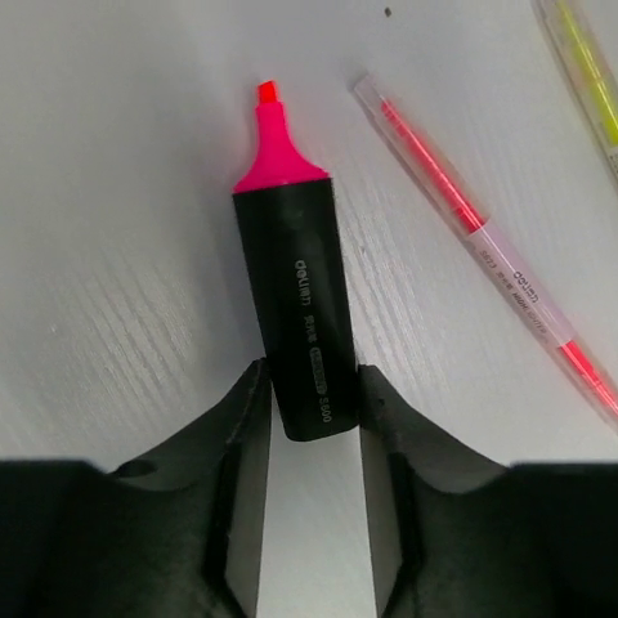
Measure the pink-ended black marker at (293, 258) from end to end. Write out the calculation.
True span ≈ 9.9 cm
Edges: (264, 84), (323, 437)
Span in pixels = √((323 − 264)² + (437 − 84)²) = 358 px
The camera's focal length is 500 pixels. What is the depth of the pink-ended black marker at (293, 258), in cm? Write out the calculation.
Distance = focal length × true span ÷ span in pixels = 500 × 9.9 ÷ 358 = 13.8 cm
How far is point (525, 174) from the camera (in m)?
0.154
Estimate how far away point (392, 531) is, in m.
0.077
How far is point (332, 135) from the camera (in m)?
0.143
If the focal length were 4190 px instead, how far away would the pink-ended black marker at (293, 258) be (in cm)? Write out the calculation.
Distance = focal length × true span ÷ span in pixels = 4190 × 9.9 ÷ 358 = 115.9 cm
